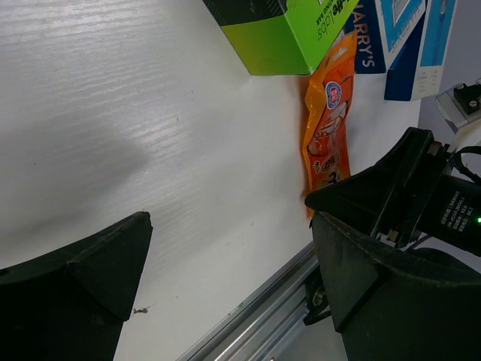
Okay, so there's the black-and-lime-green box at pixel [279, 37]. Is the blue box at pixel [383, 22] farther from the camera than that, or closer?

Farther

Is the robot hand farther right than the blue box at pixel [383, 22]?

No

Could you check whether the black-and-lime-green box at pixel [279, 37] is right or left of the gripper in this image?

Right

